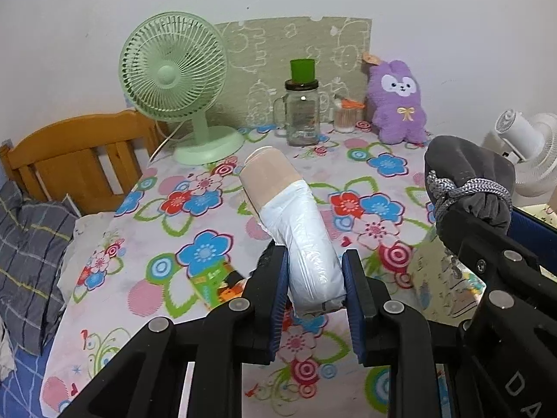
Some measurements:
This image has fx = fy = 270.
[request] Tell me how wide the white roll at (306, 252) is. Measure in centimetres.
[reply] About 2.6 centimetres.
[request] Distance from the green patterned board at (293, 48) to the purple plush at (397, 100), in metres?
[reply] About 0.283 metres.
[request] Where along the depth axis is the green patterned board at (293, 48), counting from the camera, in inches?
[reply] About 23.5 inches.
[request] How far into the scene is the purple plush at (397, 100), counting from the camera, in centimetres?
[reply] About 57.4 centimetres.
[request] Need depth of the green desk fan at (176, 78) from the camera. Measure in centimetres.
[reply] About 39.3 centimetres.
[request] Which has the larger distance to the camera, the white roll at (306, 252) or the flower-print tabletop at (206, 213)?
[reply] The flower-print tabletop.
